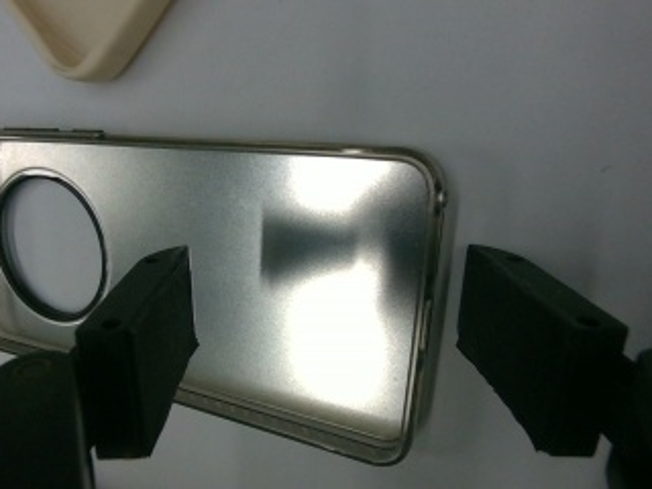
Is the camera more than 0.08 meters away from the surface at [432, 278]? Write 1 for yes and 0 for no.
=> 1
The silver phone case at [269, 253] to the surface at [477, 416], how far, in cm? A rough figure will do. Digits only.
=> 7
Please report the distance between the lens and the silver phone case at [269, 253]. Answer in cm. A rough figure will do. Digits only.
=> 13
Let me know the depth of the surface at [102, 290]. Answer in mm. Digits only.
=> 153
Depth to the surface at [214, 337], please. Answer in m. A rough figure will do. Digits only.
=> 0.14
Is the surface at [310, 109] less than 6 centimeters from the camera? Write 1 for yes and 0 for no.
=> 0
